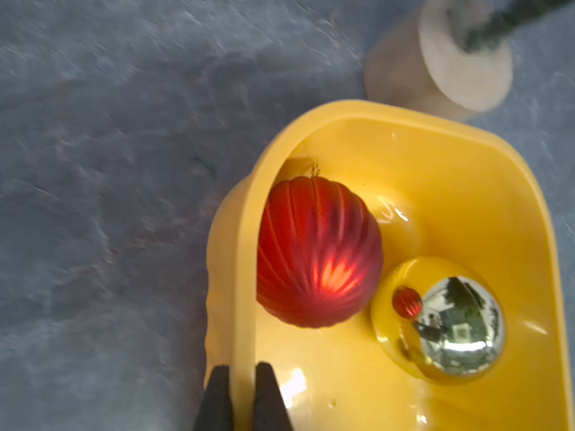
* **the yellow tray at 407,117 distance from viewpoint:** 0.127 m
* **distance camera to the red bauble at 315,254:** 0.114 m
* **distance from camera to pixel 536,259:** 0.167 m
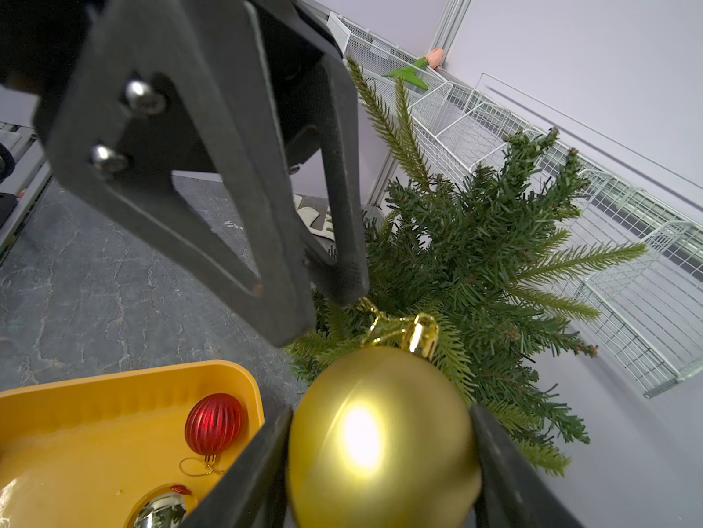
* **pixel 514,303 distance from viewpoint:** 0.236 m
* **distance camera to the red ornament at 215,423:** 0.328 m
* **distance from camera to the matte gold ornament at 382,439:** 0.069 m
